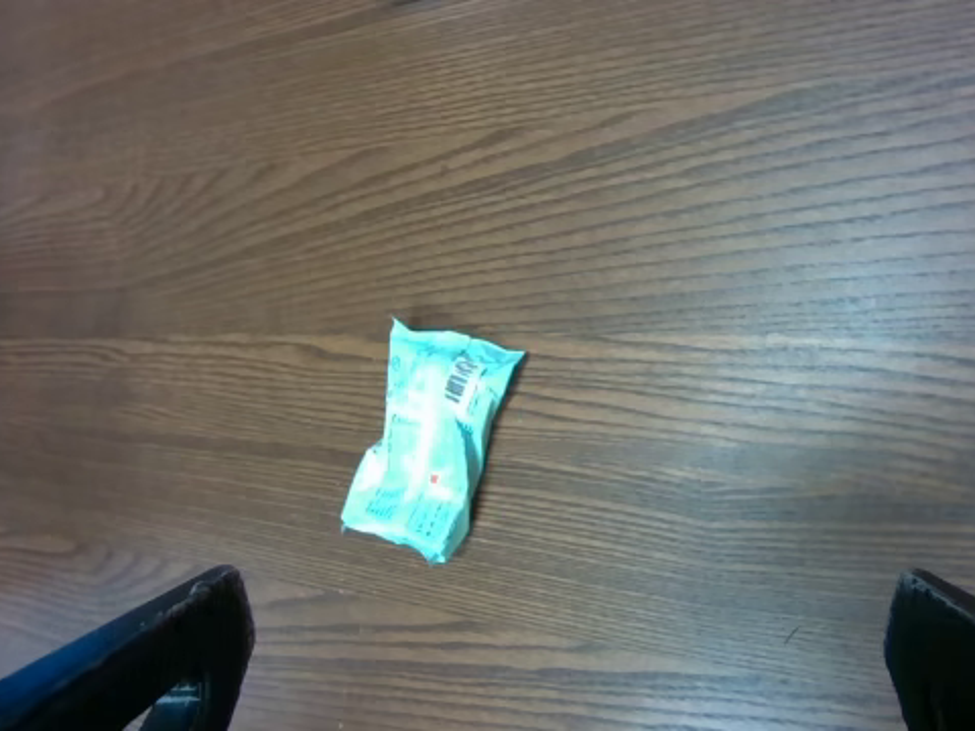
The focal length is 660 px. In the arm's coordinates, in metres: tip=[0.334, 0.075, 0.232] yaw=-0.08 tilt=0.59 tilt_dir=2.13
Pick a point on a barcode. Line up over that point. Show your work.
Barcode: pixel (464, 366)
Spot straight below the gripper: (754, 453)
Gap right in the image ≈ -0.156 m
Gap up in the image ≈ 0.043 m
Image right, in the arm's axes = (cos(yaw), sin(yaw)) = (cos(-0.08), sin(-0.08)) = (0.997, -0.080)
Image up, in the arm's axes = (-sin(yaw), cos(yaw)) = (0.080, 0.997)
Move = gap right × image right + gap up × image up = -0.156 × (0.997, -0.080) + 0.043 × (0.080, 0.997) = (-0.152, 0.055) m
Goal = tip + move = (0.334, 0.075) + (-0.152, 0.055) = (0.182, 0.130) m
Distance to move = √((-0.152)² + 0.055²) = 0.162 m
Lined up already (within 0.02 m)? 0.162 ≥ 0.02, so no
